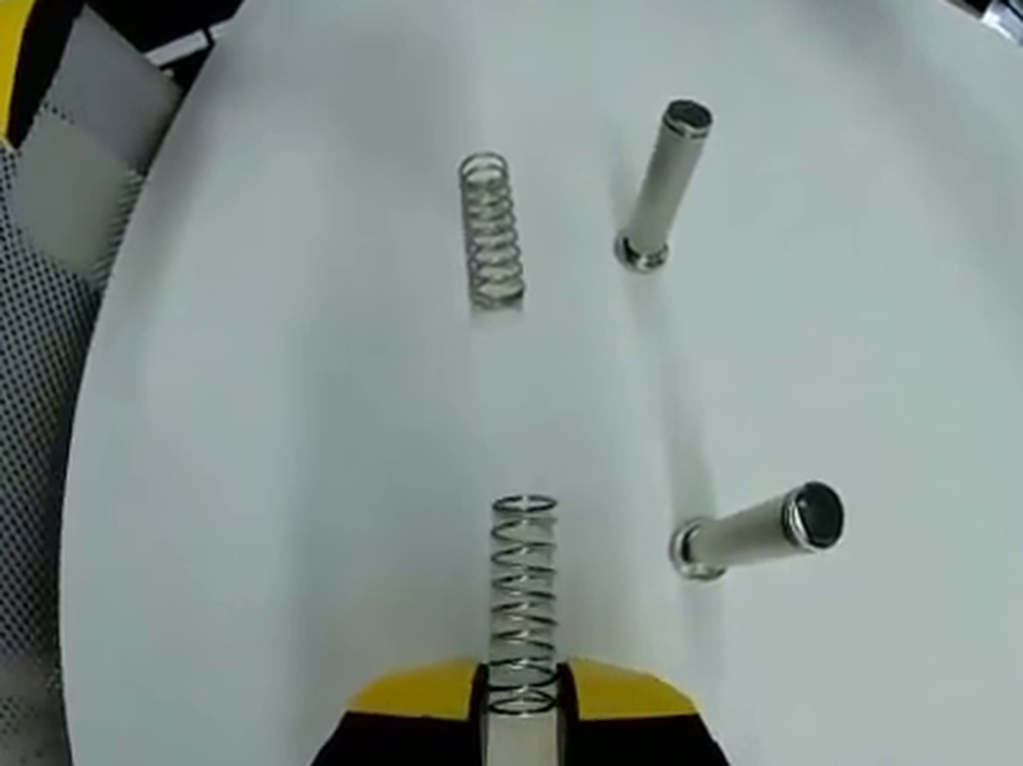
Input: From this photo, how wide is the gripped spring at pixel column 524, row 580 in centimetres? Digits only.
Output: 1.5
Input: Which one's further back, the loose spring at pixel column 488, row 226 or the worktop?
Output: loose spring
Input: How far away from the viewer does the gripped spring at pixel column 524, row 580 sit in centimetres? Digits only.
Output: 12.9
